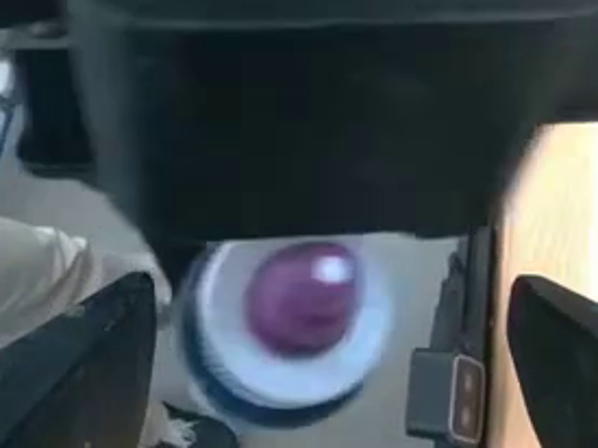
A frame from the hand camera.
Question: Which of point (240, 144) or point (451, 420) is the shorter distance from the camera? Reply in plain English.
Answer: The nearer one is point (240, 144).

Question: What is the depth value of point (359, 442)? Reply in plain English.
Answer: Its depth is about 1328 millimeters.

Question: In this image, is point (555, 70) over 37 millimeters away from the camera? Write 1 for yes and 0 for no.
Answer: 1

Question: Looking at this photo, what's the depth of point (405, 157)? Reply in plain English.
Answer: About 73 millimeters.

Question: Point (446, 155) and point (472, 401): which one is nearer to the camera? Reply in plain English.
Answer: Pretty sure it's point (446, 155).

